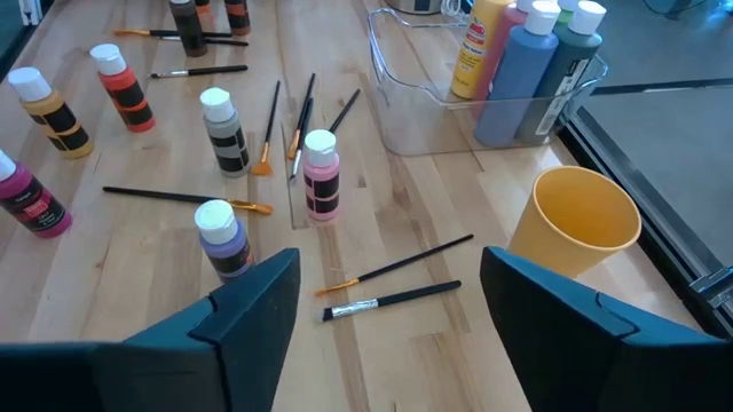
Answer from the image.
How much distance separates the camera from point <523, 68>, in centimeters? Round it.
around 38 centimeters

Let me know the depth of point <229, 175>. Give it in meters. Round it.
around 0.42 meters

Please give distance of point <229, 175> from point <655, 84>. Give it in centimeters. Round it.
around 262 centimeters

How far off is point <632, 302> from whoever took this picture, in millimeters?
around 352 millimeters

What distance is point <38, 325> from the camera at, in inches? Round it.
around 12 inches

